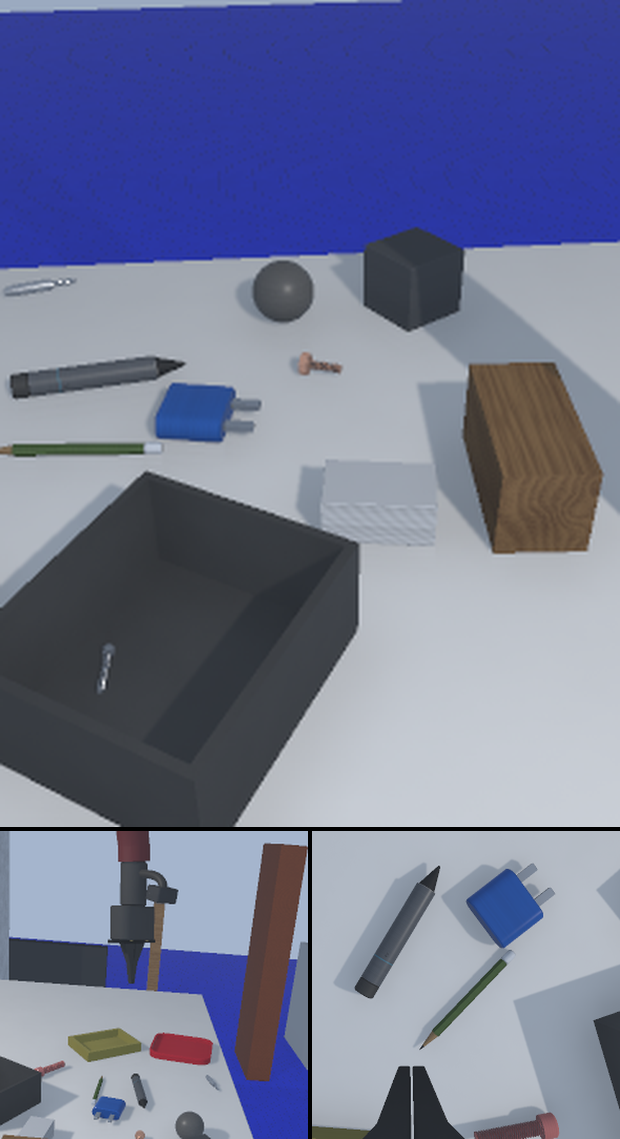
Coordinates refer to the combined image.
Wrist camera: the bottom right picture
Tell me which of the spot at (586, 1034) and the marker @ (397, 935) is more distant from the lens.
the spot at (586, 1034)
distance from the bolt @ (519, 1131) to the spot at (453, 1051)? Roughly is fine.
around 8 cm
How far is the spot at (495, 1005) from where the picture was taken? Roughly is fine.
around 34 cm
